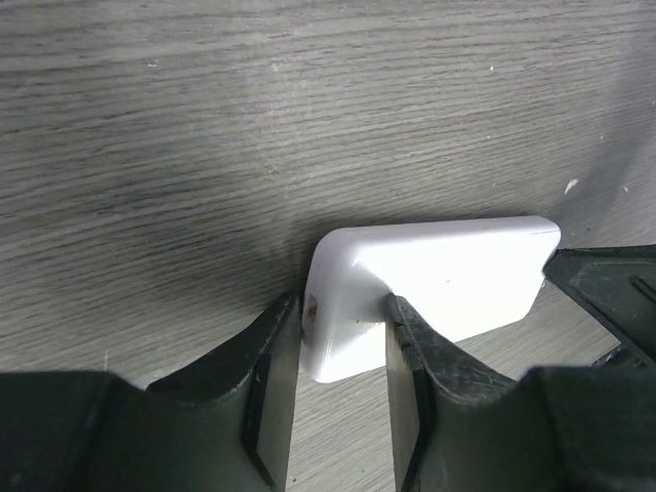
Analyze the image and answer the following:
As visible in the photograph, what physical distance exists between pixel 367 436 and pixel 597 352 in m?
0.25

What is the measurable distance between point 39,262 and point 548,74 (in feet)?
0.60

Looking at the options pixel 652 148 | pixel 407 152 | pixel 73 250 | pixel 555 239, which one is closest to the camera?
pixel 73 250

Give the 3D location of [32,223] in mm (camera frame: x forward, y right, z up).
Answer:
(100, -65, 5)

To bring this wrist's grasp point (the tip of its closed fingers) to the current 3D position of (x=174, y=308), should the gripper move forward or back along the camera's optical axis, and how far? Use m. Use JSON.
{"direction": "back", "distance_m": 0.020}

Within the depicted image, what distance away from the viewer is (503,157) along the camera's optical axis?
17.8cm

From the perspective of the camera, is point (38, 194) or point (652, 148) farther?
point (652, 148)

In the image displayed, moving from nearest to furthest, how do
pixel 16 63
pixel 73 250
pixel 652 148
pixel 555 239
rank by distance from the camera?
pixel 16 63 → pixel 73 250 → pixel 555 239 → pixel 652 148

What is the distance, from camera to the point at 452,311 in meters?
0.17

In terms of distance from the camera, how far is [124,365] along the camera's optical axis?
12.9 cm

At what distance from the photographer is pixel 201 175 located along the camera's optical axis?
0.12 meters

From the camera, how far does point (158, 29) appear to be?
9.6 cm

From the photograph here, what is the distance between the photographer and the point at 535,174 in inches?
7.73

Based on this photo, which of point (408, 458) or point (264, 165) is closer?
point (408, 458)

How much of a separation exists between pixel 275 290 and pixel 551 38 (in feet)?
0.46

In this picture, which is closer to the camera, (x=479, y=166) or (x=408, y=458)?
(x=408, y=458)

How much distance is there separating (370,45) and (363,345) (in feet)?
0.32

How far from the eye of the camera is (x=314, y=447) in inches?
7.83

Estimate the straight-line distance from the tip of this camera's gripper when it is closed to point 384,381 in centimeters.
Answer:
7.6

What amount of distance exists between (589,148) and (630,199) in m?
0.08

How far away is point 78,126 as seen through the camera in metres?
0.10

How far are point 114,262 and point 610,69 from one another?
0.702 feet

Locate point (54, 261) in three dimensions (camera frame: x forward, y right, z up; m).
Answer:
(0.106, -0.064, -0.004)

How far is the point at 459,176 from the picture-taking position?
0.17m

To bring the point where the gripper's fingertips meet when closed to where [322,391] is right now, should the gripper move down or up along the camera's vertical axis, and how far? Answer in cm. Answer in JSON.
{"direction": "down", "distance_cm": 4.1}

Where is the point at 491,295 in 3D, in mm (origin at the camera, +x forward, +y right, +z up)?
(188, 71, -21)

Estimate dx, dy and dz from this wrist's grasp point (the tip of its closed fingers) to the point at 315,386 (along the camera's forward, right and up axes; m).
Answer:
(0.031, -0.009, -0.038)
